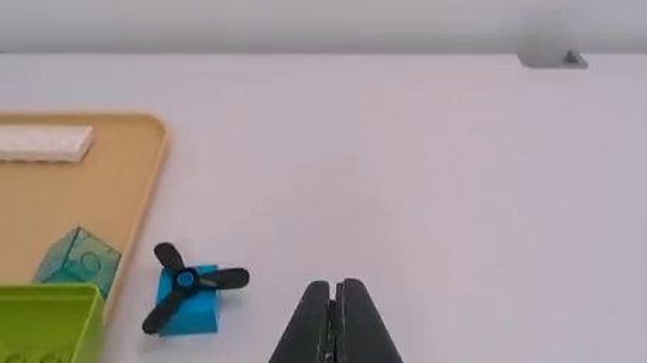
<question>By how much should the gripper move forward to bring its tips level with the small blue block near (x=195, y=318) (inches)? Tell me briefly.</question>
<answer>Something like 5.6 inches.</answer>
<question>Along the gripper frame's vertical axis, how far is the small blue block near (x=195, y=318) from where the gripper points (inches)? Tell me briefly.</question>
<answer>Target offset 6.0 inches down.</answer>
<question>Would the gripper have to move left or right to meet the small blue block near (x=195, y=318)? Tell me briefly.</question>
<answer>Left, as far as I can tell.</answer>
